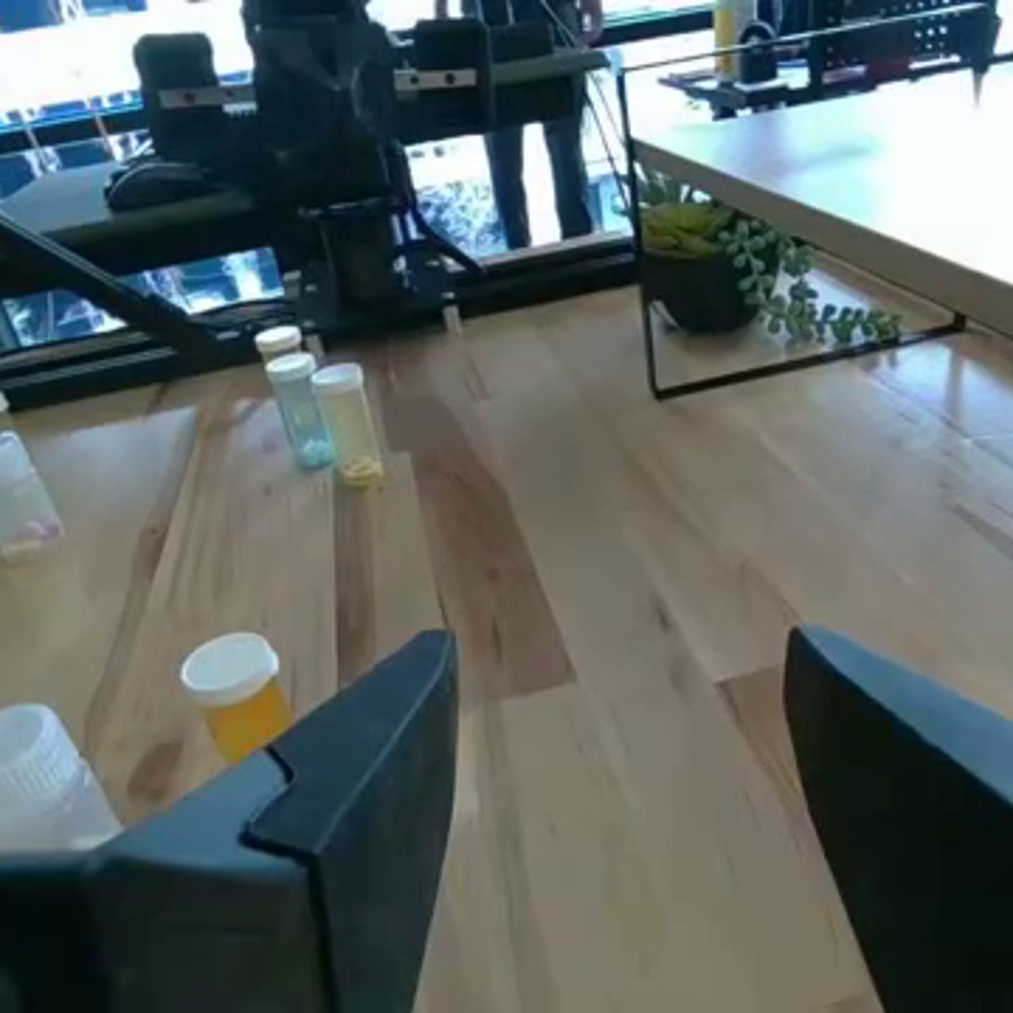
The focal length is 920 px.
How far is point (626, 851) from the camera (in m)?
0.265
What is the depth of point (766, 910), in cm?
24.2
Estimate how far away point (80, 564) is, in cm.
46.0
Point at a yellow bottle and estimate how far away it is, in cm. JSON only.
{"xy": [234, 665], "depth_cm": 26.6}
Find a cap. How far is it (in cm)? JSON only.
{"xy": [291, 367], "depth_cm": 49.2}
